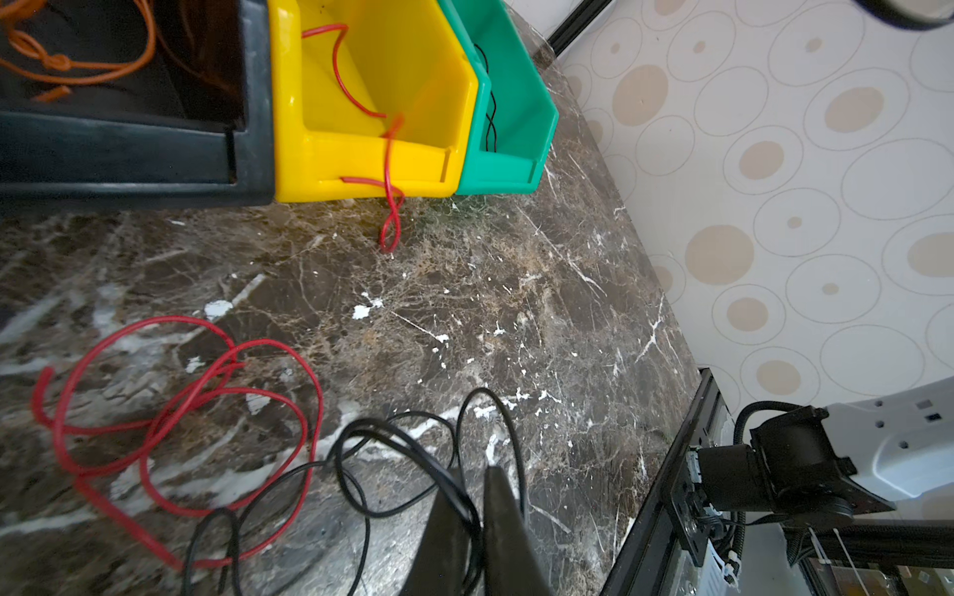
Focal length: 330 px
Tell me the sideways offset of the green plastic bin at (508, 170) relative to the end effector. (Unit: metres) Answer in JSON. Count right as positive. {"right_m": 0.033}
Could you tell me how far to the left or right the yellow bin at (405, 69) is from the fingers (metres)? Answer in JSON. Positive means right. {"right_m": -0.042}
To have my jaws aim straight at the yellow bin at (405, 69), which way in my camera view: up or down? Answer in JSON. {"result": "up"}
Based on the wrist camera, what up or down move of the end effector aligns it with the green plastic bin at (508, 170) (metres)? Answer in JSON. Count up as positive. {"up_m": 0.052}
